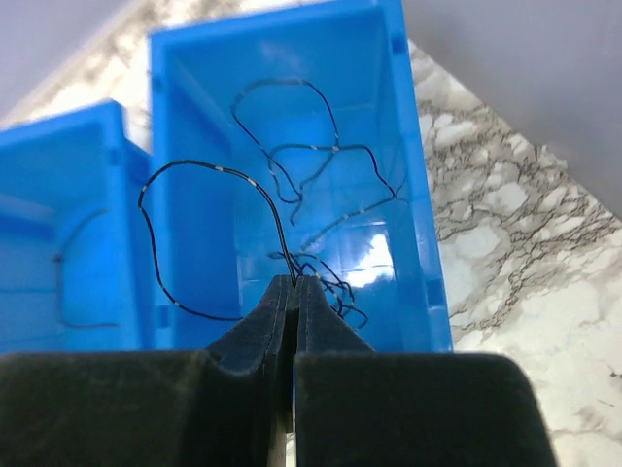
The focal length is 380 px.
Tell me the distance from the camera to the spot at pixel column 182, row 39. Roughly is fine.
around 23 cm

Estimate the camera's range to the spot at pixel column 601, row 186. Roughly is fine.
around 29 cm

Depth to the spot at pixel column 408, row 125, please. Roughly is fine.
around 20 cm

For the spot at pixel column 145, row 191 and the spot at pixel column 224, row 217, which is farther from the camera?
the spot at pixel column 224, row 217

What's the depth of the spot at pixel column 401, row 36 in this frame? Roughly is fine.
around 21 cm

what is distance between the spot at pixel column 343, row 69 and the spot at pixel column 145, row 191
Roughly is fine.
around 15 cm

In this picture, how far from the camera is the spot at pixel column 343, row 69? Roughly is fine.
around 26 cm

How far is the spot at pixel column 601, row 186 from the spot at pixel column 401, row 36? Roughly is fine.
around 20 cm

